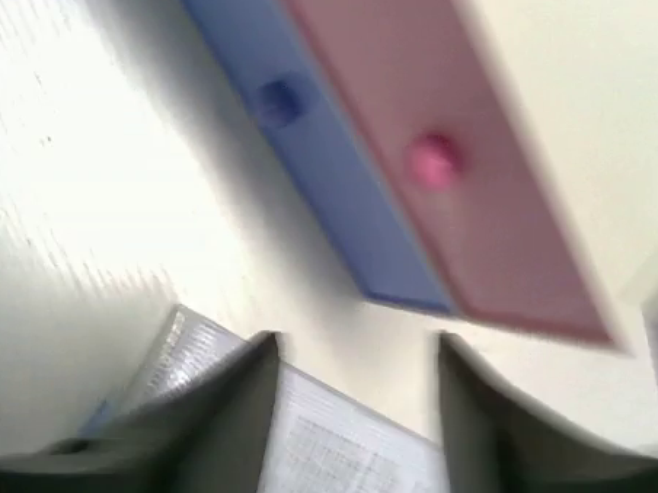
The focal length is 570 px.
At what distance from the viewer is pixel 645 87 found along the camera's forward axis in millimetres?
169

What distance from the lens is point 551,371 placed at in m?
0.378

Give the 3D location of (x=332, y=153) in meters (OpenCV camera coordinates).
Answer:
(0.002, -0.038, 0.241)

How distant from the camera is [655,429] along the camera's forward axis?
44.2 centimetres

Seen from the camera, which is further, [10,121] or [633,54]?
[10,121]

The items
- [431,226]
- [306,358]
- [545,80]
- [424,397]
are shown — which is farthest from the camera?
[424,397]

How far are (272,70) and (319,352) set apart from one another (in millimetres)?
139

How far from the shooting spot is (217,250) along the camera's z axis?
27.0 centimetres

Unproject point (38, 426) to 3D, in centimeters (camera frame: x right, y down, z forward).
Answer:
(-11.7, 7.3, 23.6)

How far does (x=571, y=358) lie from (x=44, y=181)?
33.8 centimetres

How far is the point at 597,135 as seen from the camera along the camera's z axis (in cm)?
15.9

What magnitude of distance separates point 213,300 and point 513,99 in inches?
6.78

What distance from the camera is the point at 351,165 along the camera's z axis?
23.4 cm

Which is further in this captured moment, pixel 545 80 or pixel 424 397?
pixel 424 397

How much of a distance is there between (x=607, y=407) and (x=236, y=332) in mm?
300

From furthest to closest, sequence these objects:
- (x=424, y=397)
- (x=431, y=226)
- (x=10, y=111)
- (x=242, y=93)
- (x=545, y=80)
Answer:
(x=424, y=397) → (x=242, y=93) → (x=10, y=111) → (x=431, y=226) → (x=545, y=80)

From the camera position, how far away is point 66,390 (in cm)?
24.1

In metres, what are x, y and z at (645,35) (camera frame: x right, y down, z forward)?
(0.096, -0.064, 0.169)

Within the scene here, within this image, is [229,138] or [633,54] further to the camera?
[229,138]

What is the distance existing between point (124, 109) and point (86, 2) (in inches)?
1.72

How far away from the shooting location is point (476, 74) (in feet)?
0.463

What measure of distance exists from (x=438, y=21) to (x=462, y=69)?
0.50 inches

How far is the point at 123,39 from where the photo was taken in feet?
0.825
